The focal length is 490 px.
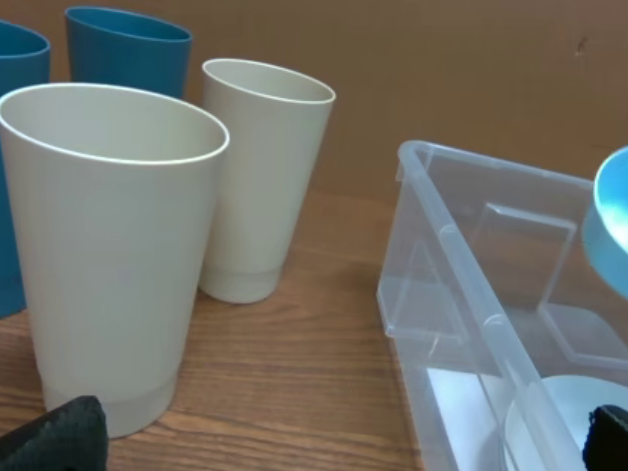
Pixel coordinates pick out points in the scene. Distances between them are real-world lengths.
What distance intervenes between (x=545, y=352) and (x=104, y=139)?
375 mm

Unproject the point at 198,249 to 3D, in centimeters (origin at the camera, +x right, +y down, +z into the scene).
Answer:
(-5.3, 0.7, 23.5)

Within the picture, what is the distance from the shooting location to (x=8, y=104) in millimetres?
207

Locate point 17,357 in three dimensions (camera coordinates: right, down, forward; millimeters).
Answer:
(-176, 73, 302)

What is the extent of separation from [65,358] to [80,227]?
0.079 meters

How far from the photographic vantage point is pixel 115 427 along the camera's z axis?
264 mm

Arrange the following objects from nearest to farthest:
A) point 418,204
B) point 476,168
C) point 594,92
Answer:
point 418,204 → point 476,168 → point 594,92

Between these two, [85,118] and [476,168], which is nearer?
[85,118]

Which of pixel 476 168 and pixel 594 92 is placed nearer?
pixel 476 168

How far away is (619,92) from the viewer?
0.556m

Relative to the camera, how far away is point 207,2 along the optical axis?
1.741ft

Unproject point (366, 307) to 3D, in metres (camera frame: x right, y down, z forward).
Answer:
(0.046, 0.062, 0.423)

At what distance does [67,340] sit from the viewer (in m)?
0.232

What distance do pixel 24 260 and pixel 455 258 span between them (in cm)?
19.9

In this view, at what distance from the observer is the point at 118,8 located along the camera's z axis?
533mm

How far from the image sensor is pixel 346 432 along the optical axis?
0.302 m

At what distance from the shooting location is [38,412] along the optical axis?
0.273 m

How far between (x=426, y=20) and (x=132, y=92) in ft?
1.270

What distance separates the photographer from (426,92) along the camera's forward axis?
0.566 m

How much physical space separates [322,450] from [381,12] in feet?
1.457

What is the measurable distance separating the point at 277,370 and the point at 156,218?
17.0 cm

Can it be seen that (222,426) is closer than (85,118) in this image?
No

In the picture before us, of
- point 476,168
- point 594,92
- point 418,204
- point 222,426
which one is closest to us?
point 222,426
